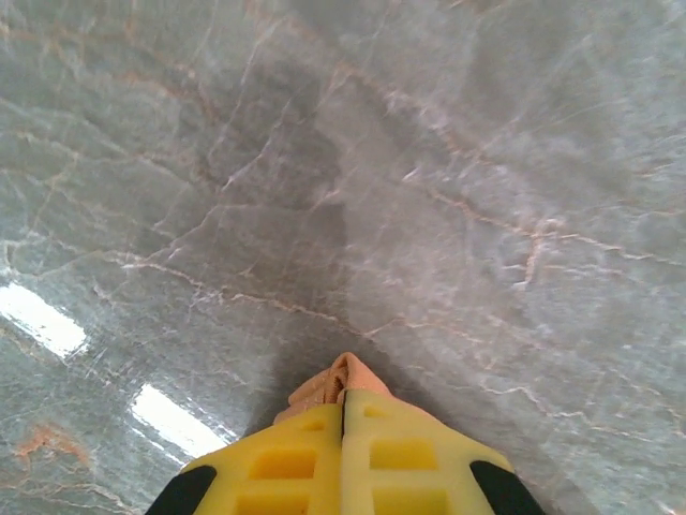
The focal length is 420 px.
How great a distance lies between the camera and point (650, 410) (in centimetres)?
15.0

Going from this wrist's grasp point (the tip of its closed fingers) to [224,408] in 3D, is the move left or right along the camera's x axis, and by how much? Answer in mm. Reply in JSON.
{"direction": "left", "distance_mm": 32}

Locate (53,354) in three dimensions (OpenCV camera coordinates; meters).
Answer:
(-0.070, 0.024, 0.102)

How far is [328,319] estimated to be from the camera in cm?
11.4

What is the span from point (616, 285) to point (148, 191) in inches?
5.38

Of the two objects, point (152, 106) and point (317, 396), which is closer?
point (152, 106)

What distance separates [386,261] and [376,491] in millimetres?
63

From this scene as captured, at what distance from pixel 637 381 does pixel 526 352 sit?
0.158 ft

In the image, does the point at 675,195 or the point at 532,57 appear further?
the point at 675,195

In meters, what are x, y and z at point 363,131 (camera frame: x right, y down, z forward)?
(0.006, -0.030, 0.101)

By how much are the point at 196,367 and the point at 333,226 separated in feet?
0.170

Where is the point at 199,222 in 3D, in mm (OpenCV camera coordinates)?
(-33, -9, 100)

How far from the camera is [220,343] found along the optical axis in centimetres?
11.0

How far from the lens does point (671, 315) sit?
0.138 meters

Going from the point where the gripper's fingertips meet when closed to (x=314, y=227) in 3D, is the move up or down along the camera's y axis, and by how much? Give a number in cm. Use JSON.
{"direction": "up", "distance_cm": 4.2}

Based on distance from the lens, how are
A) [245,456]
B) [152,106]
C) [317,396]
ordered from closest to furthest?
[245,456] → [152,106] → [317,396]

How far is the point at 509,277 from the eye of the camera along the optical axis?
121 mm

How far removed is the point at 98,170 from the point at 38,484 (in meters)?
0.087

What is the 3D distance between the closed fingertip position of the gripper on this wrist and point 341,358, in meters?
0.024

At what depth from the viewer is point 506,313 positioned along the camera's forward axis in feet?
0.409

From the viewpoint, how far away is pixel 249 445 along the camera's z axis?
71 mm

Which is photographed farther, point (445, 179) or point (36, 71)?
point (445, 179)

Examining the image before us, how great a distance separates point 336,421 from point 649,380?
5.04 inches

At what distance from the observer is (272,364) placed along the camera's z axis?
0.115 metres

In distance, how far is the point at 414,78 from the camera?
0.327ft

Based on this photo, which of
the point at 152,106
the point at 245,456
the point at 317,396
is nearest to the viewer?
the point at 245,456

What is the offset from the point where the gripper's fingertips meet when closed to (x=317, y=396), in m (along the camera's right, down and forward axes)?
(-0.006, 0.002, 0.018)
